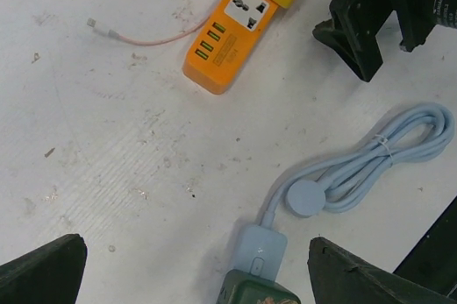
From the camera's view, the space between the pale blue power strip at (348, 173) and the orange power strip at (232, 31) lies on which side of the orange power strip at (232, 31), right or left?
[a] left
[b] right
[b] right

If the image were flipped horizontally, which would be further left, the pale blue power strip at (348, 173) or the orange power strip at (232, 31)?
[a] the orange power strip
[b] the pale blue power strip
[b] the pale blue power strip

If you read the image row by row starting at the bottom edge, which of the pale blue power strip at (348, 173) or the orange power strip at (232, 31) comes up first?
[a] the orange power strip
[b] the pale blue power strip
[b] the pale blue power strip

